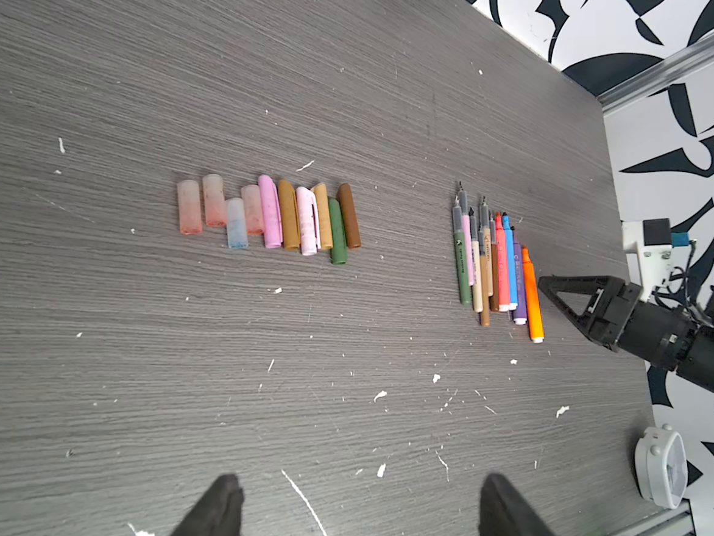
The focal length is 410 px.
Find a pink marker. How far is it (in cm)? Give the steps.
Location: (272, 218)
Opposite edges: (267, 175), (274, 247)
Span in pixels = sqrt((274 - 267)^2 + (247 - 175)^2) = 72 px
Physical span: about 5.9 cm
Depth = focal length * physical span / span in pixels = 410 * 5.9 / 72 = 33.6 cm
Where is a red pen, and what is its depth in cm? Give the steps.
Location: (503, 302)
Opposite edges: (503, 224), (503, 311)
Span in pixels = 311 - 224 = 87 px
Physical span: about 10.7 cm
Depth = focal length * physical span / span in pixels = 410 * 10.7 / 87 = 50.4 cm
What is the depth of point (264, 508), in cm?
30.6
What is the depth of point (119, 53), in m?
0.312
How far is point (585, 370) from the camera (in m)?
0.604
